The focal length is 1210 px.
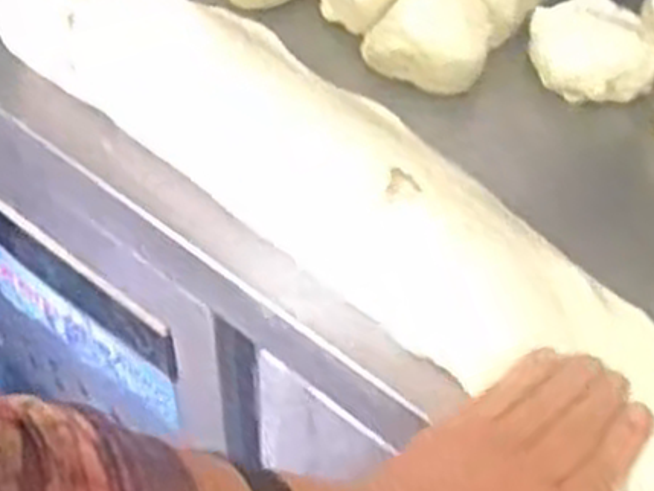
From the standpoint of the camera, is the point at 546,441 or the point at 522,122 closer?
the point at 546,441

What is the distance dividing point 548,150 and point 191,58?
0.724 ft

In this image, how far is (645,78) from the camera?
0.682 m

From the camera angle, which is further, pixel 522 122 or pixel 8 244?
pixel 8 244

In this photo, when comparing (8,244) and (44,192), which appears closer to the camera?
(44,192)

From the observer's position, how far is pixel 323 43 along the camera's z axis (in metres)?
0.745

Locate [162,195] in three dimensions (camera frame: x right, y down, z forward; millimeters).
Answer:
(-88, -26, 644)

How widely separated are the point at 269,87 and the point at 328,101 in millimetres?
34

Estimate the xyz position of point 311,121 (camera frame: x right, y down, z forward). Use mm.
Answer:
(-8, -63, 611)

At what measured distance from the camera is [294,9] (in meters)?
0.750

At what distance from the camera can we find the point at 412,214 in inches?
23.12

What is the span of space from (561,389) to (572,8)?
263 mm

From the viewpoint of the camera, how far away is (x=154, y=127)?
64.8cm

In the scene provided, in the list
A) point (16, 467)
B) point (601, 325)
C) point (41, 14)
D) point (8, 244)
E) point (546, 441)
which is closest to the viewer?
point (16, 467)

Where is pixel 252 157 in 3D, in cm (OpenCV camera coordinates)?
(-3.8, -4.5, 62.3)

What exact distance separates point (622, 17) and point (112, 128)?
0.981ft

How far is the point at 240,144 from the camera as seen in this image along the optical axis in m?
0.626

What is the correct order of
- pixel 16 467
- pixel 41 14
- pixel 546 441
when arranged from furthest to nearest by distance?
pixel 41 14
pixel 546 441
pixel 16 467

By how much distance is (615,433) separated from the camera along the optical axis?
521mm

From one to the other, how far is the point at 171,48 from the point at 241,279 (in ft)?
0.431

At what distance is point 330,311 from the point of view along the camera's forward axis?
1.995 ft

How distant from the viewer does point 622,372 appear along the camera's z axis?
0.558 m

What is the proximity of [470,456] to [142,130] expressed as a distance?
0.881 feet
